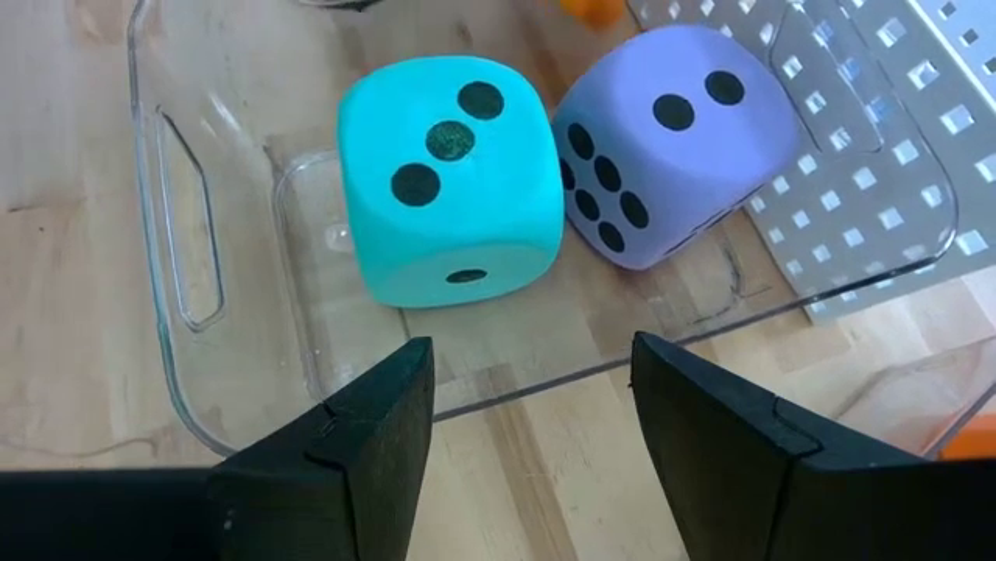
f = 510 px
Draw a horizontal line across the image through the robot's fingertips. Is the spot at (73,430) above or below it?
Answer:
below
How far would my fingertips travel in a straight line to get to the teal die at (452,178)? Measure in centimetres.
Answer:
~9 cm
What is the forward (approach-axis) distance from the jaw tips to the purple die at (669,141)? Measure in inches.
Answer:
~4 in
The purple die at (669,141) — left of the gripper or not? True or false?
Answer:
false
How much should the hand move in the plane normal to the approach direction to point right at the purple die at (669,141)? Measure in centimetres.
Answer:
right: 6 cm, up: 4 cm
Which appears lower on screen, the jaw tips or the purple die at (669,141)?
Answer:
the jaw tips
